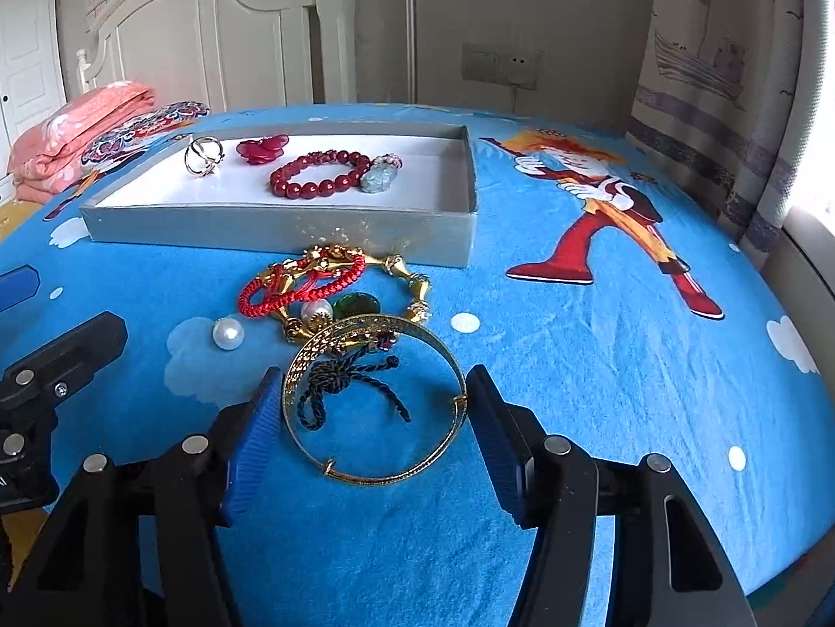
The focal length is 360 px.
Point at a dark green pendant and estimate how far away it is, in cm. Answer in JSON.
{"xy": [353, 304], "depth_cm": 15.8}
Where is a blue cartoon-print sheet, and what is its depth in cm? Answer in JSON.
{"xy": [607, 307], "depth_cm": 15.6}
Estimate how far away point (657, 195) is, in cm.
27.1
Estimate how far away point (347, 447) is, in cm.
11.1
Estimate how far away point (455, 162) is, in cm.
28.7
